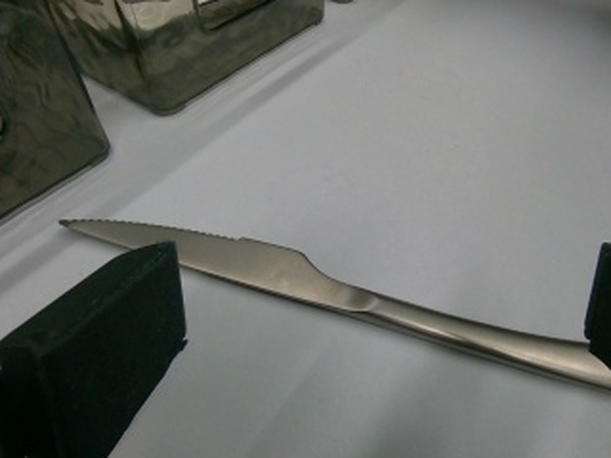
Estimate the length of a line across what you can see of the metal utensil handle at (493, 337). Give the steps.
Actual span ~ 1.1 cm
Edges: (489, 358), (496, 326)
Span in pixels = sqrt((496 - 489)**2 + (358 - 326)**2) = 33 px
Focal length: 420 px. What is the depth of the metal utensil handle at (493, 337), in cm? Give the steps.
Distance from the camera = focal length * actual span / span in pixels = 420 * 1.1 / 33 = 14.0 cm
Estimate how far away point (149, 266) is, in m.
0.077
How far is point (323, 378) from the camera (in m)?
0.137
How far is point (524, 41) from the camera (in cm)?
30.0
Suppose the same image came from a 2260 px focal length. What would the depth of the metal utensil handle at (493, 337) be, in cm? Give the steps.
Distance from the camera = focal length * actual span / span in pixels = 2260 * 1.1 / 33 = 75.3 cm
